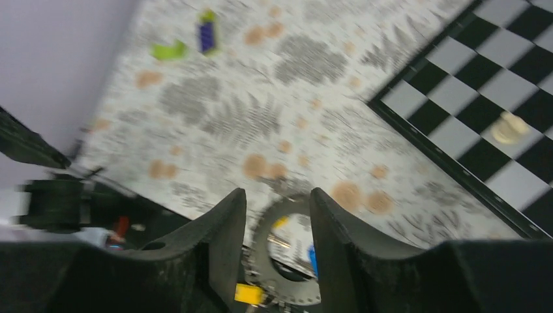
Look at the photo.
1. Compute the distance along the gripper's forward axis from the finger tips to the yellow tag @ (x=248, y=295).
22 mm
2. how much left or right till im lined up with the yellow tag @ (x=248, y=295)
Left: 40 mm
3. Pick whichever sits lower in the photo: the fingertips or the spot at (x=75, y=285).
The spot at (x=75, y=285)
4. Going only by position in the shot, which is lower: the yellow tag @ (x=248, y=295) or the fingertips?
The yellow tag @ (x=248, y=295)
